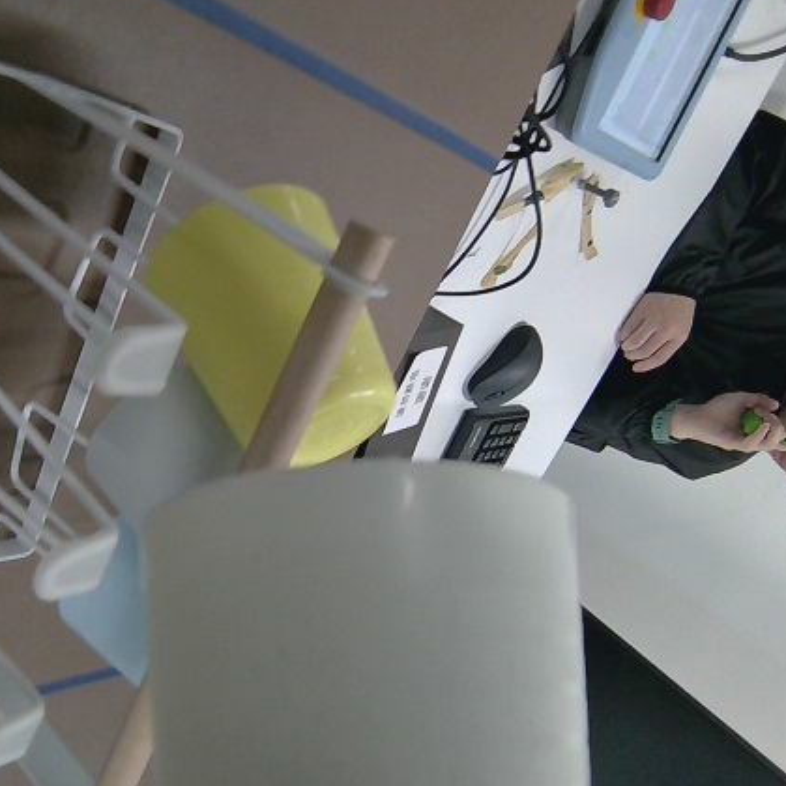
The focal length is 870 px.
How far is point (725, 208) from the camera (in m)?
1.151
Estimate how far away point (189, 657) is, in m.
0.105
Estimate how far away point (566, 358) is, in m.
1.085
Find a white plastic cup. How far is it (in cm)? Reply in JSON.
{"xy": [367, 672], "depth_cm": 9.0}
